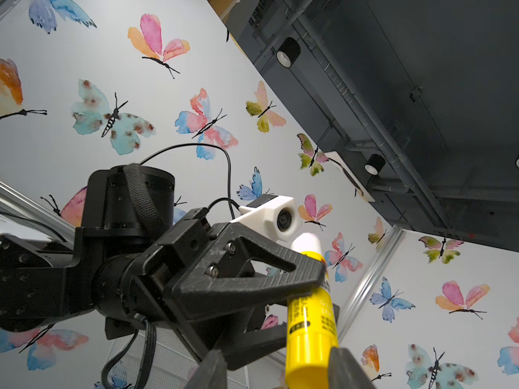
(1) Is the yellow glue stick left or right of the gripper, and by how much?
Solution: Right 1.7 centimetres.
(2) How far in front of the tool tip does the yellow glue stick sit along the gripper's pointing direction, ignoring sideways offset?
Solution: Approximately 2.1 centimetres.
